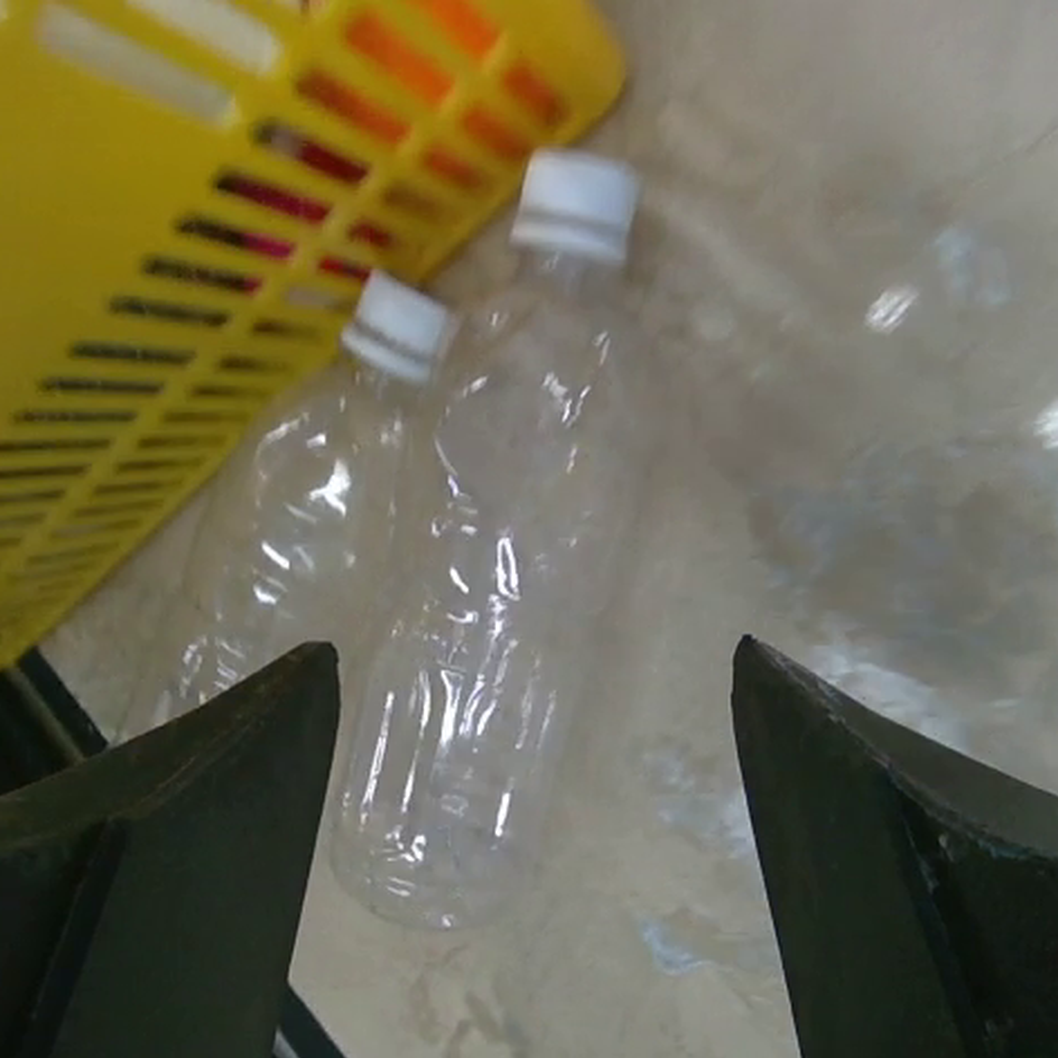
> Tell me which of the bottle located at (x=518, y=525) and the yellow basket located at (x=101, y=218) sits nearer to the lens. Answer in a sentence.
The yellow basket is the nearer one.
> What would a ruler say the bottle located at (x=518, y=525) is, lengthwise? Answer in a sentence.
I make the bottle located at (x=518, y=525) about 21 centimetres.
> I need the actual distance from the bottle located at (x=518, y=525) to the yellow basket located at (x=101, y=218), not the on-screen one. Tell me briefly.
Best guess: 13 centimetres.
